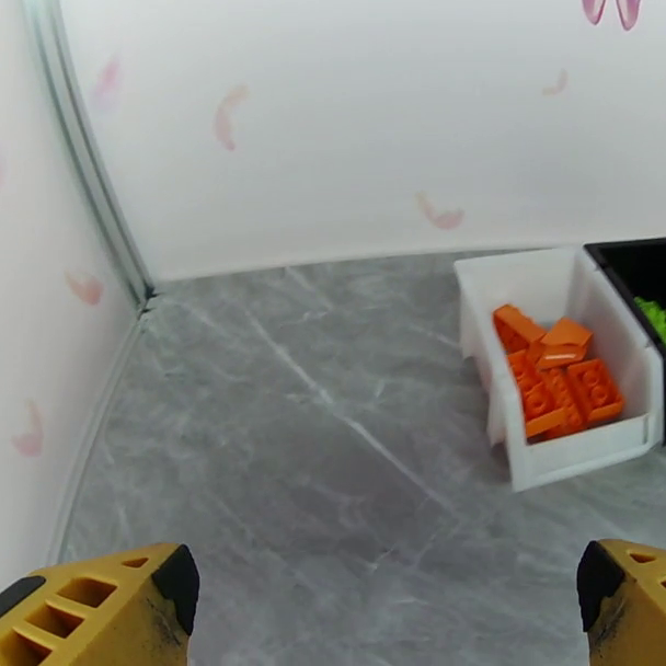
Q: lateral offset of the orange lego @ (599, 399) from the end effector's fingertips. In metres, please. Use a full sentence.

Lining my fingers up with the orange lego @ (599, 399) takes a sideways move of 0.162m to the right.

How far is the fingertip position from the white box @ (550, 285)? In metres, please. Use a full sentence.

Measured from the fingertips, the white box @ (550, 285) is 0.346m away.

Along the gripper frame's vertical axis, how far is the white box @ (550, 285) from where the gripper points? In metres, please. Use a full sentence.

In the gripper's frame, the vertical correction needed to align with the white box @ (550, 285) is 0.045m down.

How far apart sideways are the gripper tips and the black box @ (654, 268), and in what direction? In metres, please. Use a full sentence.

Relative to the jaws, the side-to-side position of the black box @ (654, 268) is 0.255m to the right.

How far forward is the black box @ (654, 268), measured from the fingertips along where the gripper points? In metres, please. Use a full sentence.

Depth-wise, along the approach, the black box @ (654, 268) lies in front of the fingers by 0.316m.

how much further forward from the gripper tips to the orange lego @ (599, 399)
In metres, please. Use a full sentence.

Depth-wise, along the approach, the orange lego @ (599, 399) lies in front of the fingers by 0.215m.

